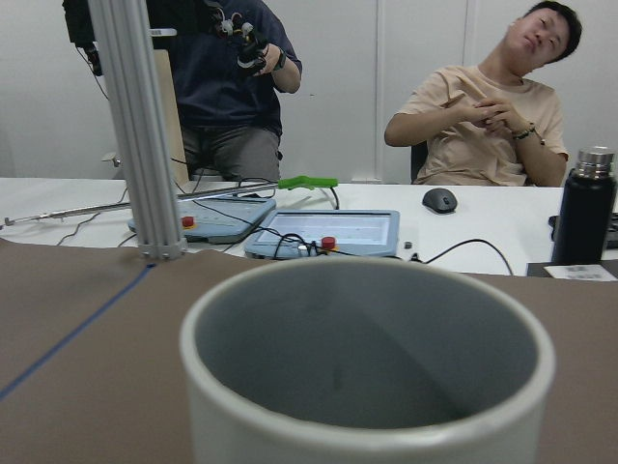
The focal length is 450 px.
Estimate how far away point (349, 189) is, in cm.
124.3
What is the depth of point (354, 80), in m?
2.342
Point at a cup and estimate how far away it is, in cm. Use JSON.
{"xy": [331, 360], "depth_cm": 14.4}
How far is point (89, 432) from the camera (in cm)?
37.7
